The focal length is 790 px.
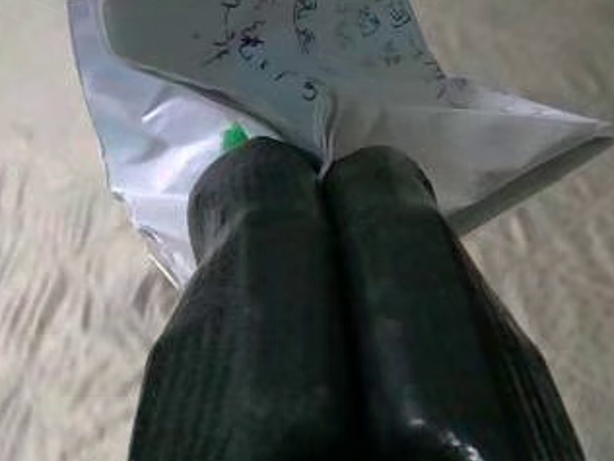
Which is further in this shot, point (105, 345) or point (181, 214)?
point (105, 345)

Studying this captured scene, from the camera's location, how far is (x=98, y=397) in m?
0.577

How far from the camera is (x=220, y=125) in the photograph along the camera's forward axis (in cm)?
12.0

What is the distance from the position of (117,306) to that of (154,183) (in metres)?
0.540

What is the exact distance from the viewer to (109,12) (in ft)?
0.326

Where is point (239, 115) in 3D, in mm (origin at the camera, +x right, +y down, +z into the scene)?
(-10, -17, 117)

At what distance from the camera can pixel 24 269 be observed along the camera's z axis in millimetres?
688

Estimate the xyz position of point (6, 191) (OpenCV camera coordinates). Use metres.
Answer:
(-0.304, -0.038, 0.777)

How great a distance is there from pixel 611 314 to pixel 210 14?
588 millimetres

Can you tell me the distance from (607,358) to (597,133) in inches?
20.15

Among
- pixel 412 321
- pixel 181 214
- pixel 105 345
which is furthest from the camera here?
pixel 105 345

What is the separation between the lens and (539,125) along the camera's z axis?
0.130 m

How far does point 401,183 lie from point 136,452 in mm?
42

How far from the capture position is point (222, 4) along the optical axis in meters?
0.111

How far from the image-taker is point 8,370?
59.9 centimetres

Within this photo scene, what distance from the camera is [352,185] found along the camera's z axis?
0.299 feet

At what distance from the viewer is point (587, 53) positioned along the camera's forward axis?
966 mm

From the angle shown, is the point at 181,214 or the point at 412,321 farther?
the point at 181,214

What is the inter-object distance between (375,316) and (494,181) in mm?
67

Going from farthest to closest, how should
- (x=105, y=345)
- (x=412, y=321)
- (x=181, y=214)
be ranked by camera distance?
(x=105, y=345) → (x=181, y=214) → (x=412, y=321)

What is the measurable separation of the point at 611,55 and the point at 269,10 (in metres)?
0.938

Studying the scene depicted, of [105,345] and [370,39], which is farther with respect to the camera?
[105,345]

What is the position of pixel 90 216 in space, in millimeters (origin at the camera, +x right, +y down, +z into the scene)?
(-207, -12, 741)
